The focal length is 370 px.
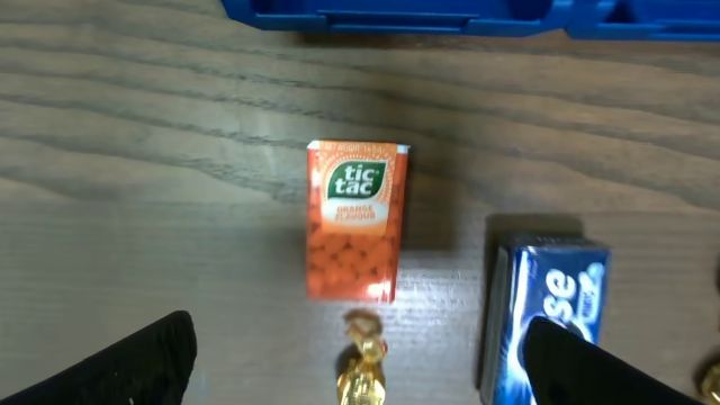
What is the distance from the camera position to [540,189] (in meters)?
0.152

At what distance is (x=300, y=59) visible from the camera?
14.4cm

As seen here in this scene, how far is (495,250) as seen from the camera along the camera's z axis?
15.6 cm

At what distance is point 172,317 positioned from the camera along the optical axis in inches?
3.59

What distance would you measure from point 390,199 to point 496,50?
7.4cm

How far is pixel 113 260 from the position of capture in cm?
15.7

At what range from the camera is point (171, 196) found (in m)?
0.153

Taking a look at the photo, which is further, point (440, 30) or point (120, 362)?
point (440, 30)

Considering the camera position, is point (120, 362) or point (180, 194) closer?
point (120, 362)

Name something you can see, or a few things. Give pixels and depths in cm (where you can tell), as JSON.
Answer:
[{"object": "blue plastic tray", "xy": [451, 14]}, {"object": "gold-wrapped candy", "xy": [362, 366], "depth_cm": 16.1}, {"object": "flat orange rectangular candy box", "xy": [353, 219], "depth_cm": 14.1}]

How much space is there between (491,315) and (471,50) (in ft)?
0.363

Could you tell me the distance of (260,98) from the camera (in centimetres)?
14.7

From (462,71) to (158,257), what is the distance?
14.9 cm

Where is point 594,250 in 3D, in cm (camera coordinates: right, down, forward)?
(9.2, 1.8, 13.6)

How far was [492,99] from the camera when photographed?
0.147m

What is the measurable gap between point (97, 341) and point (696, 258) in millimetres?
267

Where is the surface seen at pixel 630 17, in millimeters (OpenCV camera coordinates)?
(85, -57, 110)
